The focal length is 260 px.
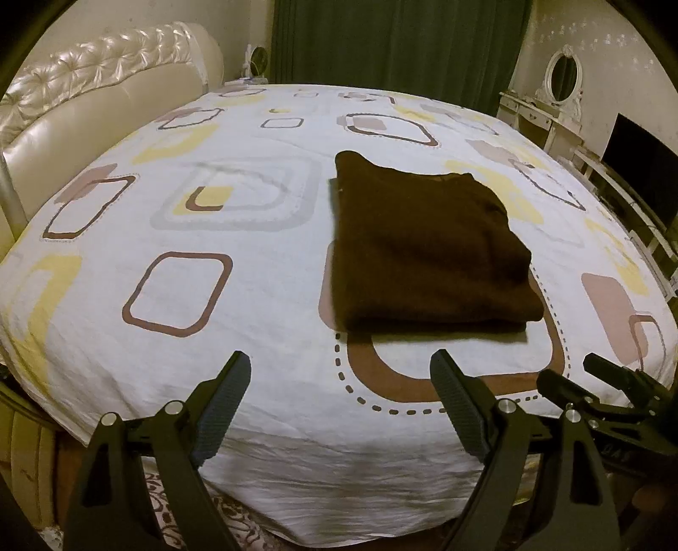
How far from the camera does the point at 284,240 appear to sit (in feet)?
0.898

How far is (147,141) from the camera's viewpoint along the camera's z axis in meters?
0.547

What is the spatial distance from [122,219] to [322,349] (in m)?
0.378

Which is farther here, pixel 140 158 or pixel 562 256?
pixel 140 158

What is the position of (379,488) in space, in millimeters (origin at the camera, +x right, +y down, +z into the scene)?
(25, 134, 128)

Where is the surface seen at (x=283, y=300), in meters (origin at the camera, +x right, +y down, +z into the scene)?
(-0.050, 0.015, 0.221)

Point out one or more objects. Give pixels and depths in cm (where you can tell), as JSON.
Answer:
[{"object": "dark green curtain", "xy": [398, 47]}, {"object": "cream padded headboard", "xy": [106, 89]}, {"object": "bed", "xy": [237, 344], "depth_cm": 19.0}, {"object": "brown garment", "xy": [424, 250], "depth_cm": 21.3}]

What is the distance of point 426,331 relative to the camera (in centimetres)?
20.7

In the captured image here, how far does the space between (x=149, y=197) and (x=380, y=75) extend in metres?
2.834

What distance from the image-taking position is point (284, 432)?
14.8cm

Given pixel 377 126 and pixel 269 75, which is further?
pixel 269 75

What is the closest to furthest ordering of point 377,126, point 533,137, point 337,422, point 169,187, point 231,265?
point 337,422
point 231,265
point 169,187
point 377,126
point 533,137

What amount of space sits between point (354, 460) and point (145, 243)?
12.92 inches

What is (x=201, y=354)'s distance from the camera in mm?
180

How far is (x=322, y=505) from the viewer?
119 millimetres

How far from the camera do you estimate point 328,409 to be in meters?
0.161

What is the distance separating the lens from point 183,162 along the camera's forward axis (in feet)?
1.361

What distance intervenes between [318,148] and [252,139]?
0.166 m
